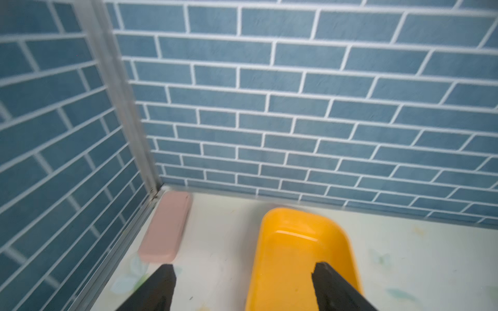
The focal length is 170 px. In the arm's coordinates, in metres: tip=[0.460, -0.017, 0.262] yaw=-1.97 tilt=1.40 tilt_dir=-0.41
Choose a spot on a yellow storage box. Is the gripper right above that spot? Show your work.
Yellow storage box: at (296, 255)
Going straight down, the gripper lands: below the image
Error right in the image ≈ 0.121 m
Error up in the image ≈ 0.135 m
Image right, in the arm's axes = (cos(yaw), sin(yaw)) = (cos(-1.97), sin(-1.97)) = (-0.389, -0.921)
Image up, in the arm's axes = (-sin(yaw), cos(yaw)) = (0.921, -0.389)
Move = error right × image right + error up × image up = 0.121 × (-0.389, -0.921) + 0.135 × (0.921, -0.389) = (0.077, -0.164) m
New position = tip + move = (0.460, -0.017) + (0.077, -0.164) = (0.537, -0.181) m
Length of the move = √(0.077² + (-0.164)²) = 0.181 m
Lined up (within 0.02 m)? 0.181 ≥ 0.02, so no
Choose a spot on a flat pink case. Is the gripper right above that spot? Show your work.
Flat pink case: at (165, 228)
Going straight down, the gripper lands: below the image
Error right in the image ≈ -0.154 m
Error up in the image ≈ 0.173 m
Image right, in the arm's axes = (cos(yaw), sin(yaw)) = (cos(-1.97), sin(-1.97)) = (-0.389, -0.921)
Image up, in the arm's axes = (-sin(yaw), cos(yaw)) = (0.921, -0.389)
Move = error right × image right + error up × image up = -0.154 × (-0.389, -0.921) + 0.173 × (0.921, -0.389) = (0.219, 0.075) m
New position = tip + move = (0.460, -0.017) + (0.219, 0.075) = (0.679, 0.058) m
Length of the move = √(0.219² + 0.075²) = 0.231 m
Lined up (within 0.02 m)? 0.231 ≥ 0.02, so no
